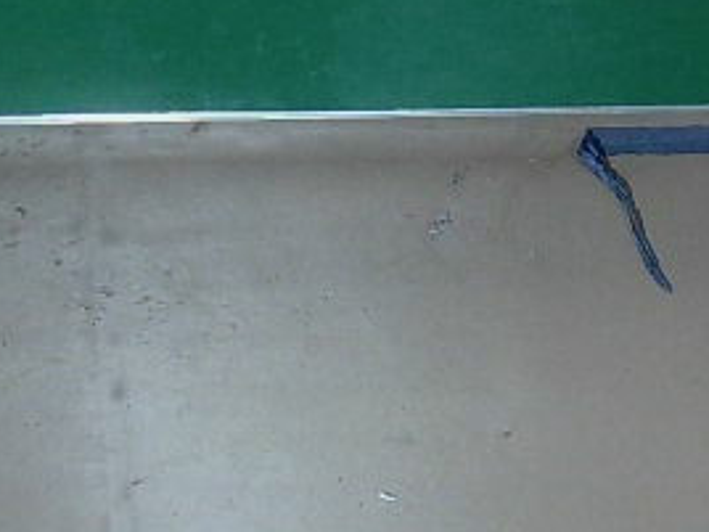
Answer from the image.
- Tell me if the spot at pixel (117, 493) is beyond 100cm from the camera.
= no
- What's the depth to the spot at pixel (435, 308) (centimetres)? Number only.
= 46.9
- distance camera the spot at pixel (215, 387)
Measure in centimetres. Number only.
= 48.9
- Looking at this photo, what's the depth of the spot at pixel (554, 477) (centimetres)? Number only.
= 46.3
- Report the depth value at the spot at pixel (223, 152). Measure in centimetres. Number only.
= 48.1
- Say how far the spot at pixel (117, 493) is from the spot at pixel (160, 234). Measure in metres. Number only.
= 0.104
